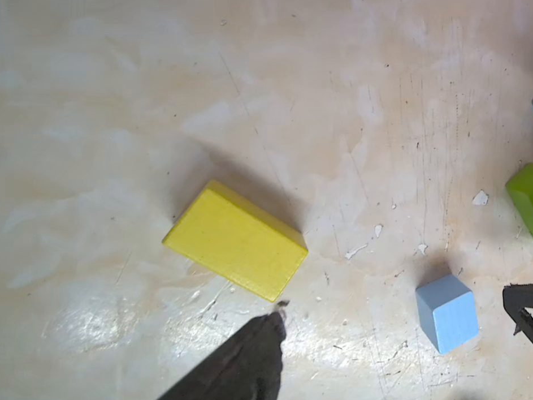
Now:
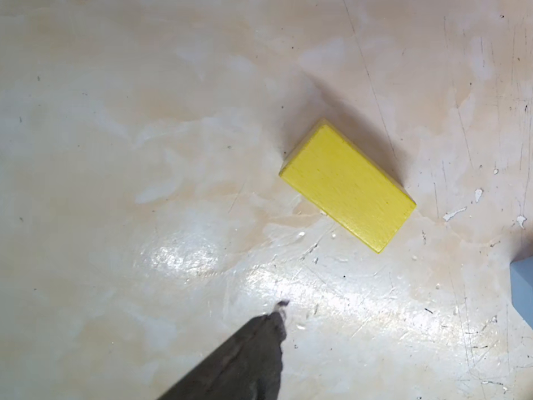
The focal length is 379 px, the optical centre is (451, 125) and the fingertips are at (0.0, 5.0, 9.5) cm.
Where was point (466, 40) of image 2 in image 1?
[353, 90]
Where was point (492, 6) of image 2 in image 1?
[376, 57]
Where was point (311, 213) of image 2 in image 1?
[205, 272]
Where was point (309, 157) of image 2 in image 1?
[192, 221]
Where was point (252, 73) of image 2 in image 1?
[133, 144]
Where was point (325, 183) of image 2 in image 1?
[212, 243]
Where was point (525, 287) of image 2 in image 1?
[427, 311]
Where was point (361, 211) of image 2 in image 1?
[251, 265]
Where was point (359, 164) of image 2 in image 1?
[245, 221]
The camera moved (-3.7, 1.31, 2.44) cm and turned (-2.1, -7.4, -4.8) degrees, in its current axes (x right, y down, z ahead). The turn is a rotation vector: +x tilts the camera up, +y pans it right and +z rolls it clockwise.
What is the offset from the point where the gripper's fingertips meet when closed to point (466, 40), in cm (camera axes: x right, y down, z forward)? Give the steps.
Match in image 1: (353, 90)
Lens distortion: small
Without the rotation = (353, 90) rotated by (2.1, 7.4, 4.8) degrees = (407, 71)
Disparity in x = 407 - 466 = -59 px
Pixels from centre = 407 - 451 = -44 px
Depth = (focal length × move right - pixels from centre × move ahead) / disparity = (379 × (-3.7) - (-44) × 2.44) / (-59) = (-1402.3 - (-107.36)) / (-59) = -1294.94 / (-59) = 21.9 cm
Right of the camera ≈ 0.9 cm
Down from the camera ≈ -4.6 cm
From the fingertips = (right, down, depth) - fingertips = (0.9, -4.6, 21.9) - (0.0, 5.0, 9.5) = (0.9, -9.6, 12.4) cm
Between the fingers? no
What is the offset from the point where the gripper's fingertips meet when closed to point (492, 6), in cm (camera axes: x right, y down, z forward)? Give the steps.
Match in image 1: (376, 57)
Lens distortion: small
Without the rotation = (376, 57) rotated by (2.1, 7.4, 4.8) degrees = (432, 40)
Disparity in x = 432 - 492 = -60 px
Pixels from centre = 432 - 451 = -19 px
Depth = (focal length × move right - pixels from centre × move ahead) / disparity = (379 × (-3.7) - (-19) × 2.44) / (-60) = (-1402.3 - (-46.36)) / (-60) = -1355.94 / (-60) = 22.6 cm
Right of the camera ≈ 2.5 cm
Down from the camera ≈ -6.6 cm
From the fingertips = (right, down, depth) - fingertips = (2.5, -6.6, 22.6) - (0.0, 5.0, 9.5) = (2.5, -11.6, 13.1) cm
Between the fingers? no
